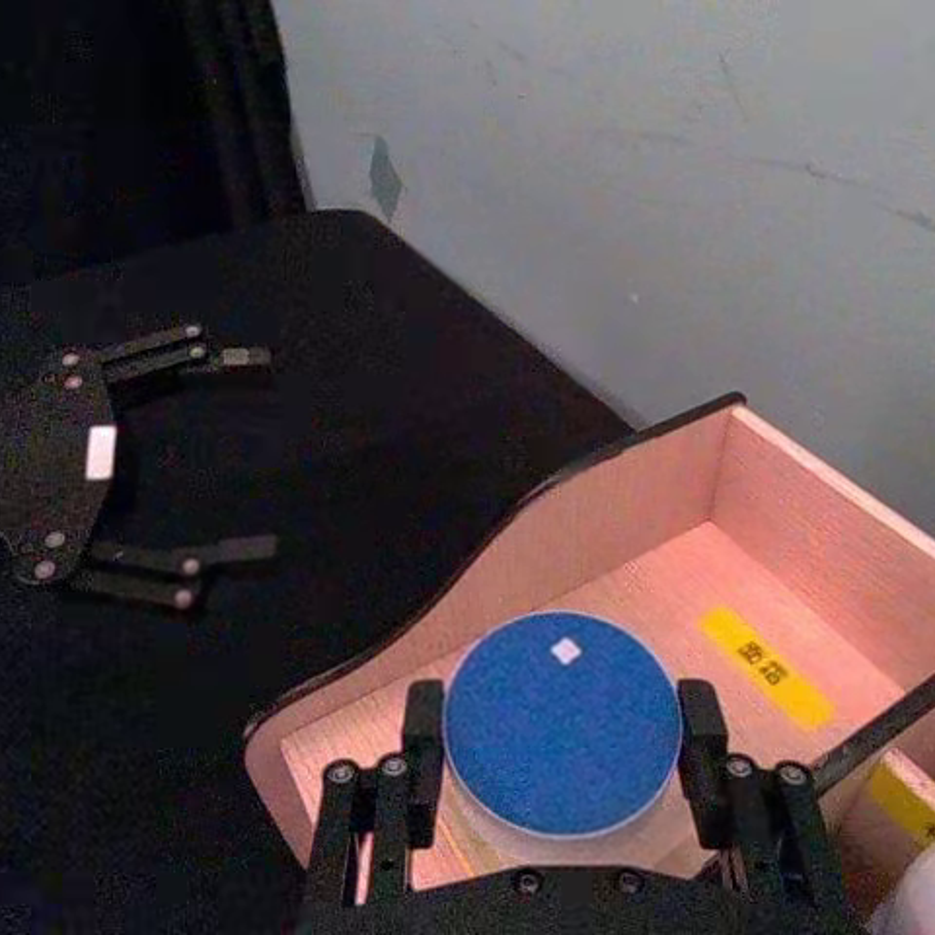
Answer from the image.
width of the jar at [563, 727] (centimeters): 5
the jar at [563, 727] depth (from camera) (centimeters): 15
